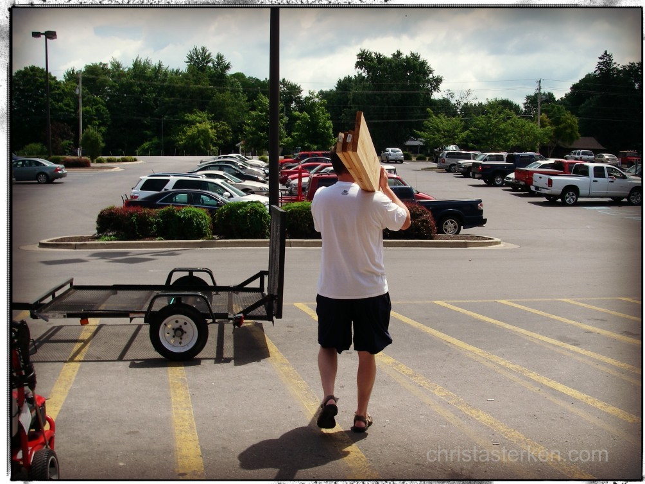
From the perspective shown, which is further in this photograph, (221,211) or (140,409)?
(221,211)

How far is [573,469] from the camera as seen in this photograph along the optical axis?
4204mm

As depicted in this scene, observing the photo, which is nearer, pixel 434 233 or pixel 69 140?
pixel 434 233

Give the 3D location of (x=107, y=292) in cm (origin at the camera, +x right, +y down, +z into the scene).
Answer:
(-252, 59, 788)

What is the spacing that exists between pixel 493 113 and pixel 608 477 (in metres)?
60.4

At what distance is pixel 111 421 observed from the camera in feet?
16.1

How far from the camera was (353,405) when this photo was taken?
5359 millimetres

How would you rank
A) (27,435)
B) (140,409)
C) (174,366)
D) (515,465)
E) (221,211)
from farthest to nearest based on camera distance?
1. (221,211)
2. (174,366)
3. (140,409)
4. (515,465)
5. (27,435)

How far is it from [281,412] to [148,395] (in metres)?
1.17

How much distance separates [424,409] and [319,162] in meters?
37.2

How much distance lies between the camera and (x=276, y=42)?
13.2 metres

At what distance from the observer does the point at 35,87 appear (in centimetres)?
1303

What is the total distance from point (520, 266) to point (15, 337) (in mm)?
11709

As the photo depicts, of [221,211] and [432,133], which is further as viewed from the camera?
[432,133]

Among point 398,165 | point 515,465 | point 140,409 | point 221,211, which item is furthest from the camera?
point 398,165

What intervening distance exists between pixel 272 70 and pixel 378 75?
60.5 meters

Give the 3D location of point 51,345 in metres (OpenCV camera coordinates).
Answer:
(-2.80, 1.07, 6.96)

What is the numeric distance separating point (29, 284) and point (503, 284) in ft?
25.7

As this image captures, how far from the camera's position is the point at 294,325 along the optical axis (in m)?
8.09

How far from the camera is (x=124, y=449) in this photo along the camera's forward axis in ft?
14.4

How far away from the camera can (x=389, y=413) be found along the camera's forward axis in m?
5.16

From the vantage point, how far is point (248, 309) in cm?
665

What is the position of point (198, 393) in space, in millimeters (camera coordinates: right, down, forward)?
(-1025, 1256, 5569)
